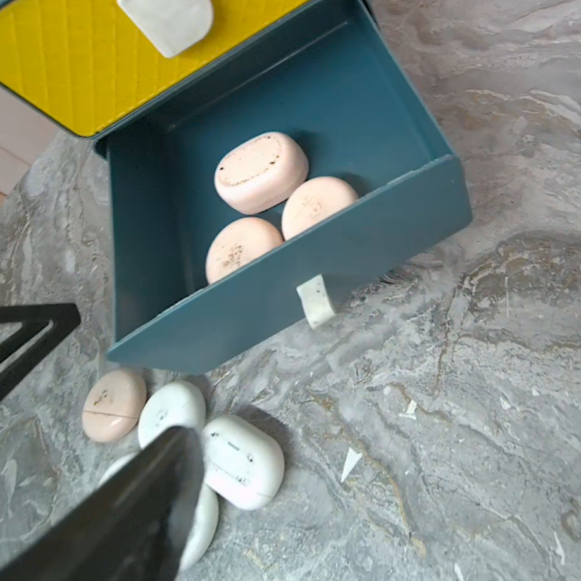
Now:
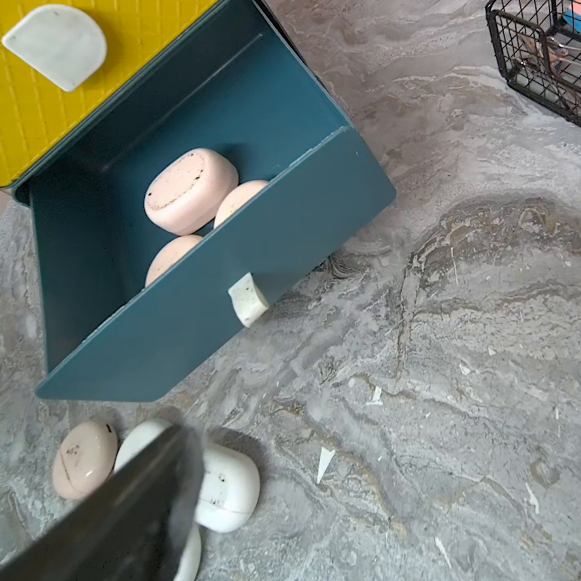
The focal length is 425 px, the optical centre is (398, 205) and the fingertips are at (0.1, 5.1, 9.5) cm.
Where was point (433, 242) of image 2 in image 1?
[488, 267]
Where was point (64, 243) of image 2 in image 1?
[133, 201]
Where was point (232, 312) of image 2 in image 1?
[300, 311]
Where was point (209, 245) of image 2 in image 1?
[293, 246]
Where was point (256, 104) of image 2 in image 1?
[334, 93]
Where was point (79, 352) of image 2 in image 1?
[150, 326]
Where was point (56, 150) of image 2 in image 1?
[140, 111]
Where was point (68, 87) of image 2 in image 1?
[168, 53]
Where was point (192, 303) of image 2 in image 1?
[263, 296]
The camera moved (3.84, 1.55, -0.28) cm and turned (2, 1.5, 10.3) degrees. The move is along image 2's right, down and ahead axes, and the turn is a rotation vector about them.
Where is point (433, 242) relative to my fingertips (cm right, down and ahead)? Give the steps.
Match in image 1: (488, 267)
Lens distortion: small
Corrected for the turn = (488, 267) rotated by (-2, -1.5, -10.3) degrees = (488, 266)
Disparity in x = 488 - 433 = 55 px
Pixels from centre = 488 - 398 = 90 px
Depth = (focal length · move right - pixels from centre · move ahead) / disparity = (425 · 3.84 - 90 · (-0.28)) / 55 = (1632 - (-25.2)) / 55 = 1657.2 / 55 = 30.1 cm
Right of the camera = (x - centre x) · depth / focal length = (433 - 398) · 30.1 / 425 = 2.5 cm
Down from the camera = (y - centre y) · depth / focal length = (242 - 205) · 30.1 / 425 = 2.6 cm
From the fingertips = (right, down, depth) - fingertips = (2.5, 2.6, 30.1) - (0.1, 5.1, 9.5) = (2.4, -2.5, 20.6) cm
Would the fingertips close on that exact spot? no
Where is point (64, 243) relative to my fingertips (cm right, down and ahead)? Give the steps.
Match in image 1: (133, 201)
Lens distortion: small
Corrected for the turn = (133, 201) rotated by (-2, -1.5, -10.3) degrees = (122, 265)
Disparity in x = 122 - 64 = 58 px
Pixels from centre = 122 - 398 = -276 px
Depth = (focal length · move right - pixels from centre · move ahead) / disparity = (425 · 3.84 - (-276) · (-0.28)) / 58 = (1632 - 77.28) / 58 = 1554.72 / 58 = 26.8 cm
Right of the camera = (x - centre x) · depth / focal length = (64 - 398) · 26.8 / 425 = -21.1 cm
Down from the camera = (y - centre y) · depth / focal length = (243 - 205) · 26.8 / 425 = 2.4 cm
From the fingertips = (right, down, depth) - fingertips = (-21.1, 2.4, 26.8) - (0.1, 5.1, 9.5) = (-21.2, -2.7, 17.3) cm
Would the fingertips close on that exact spot? no
